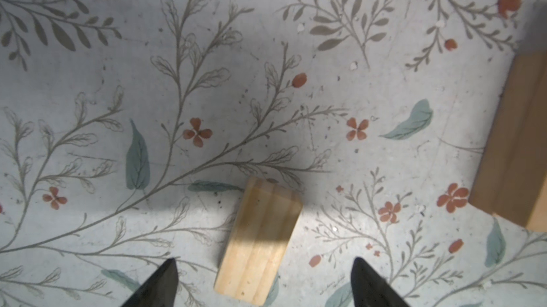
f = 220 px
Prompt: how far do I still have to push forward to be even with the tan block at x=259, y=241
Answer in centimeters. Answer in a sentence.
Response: In the gripper's forward direction, the gap from the tips to the tan block at x=259, y=241 measures 1.9 cm.

